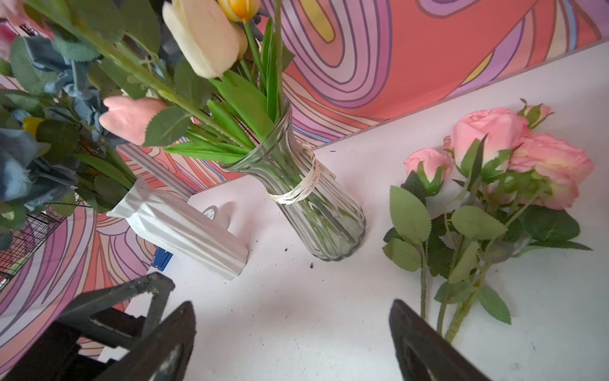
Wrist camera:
Question: When swapping the cream ribbon near (299, 193) and the white vase near (161, 218), which object travels toward the left of the frame: the white vase near (161, 218) or the cream ribbon near (299, 193)? Return JSON.
Answer: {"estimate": "the cream ribbon"}

Question: If a crop box centered on the cream ribbon near (299, 193) were slid until it was centered on the white vase near (161, 218), would it slide right or left? Return JSON.
Answer: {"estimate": "left"}

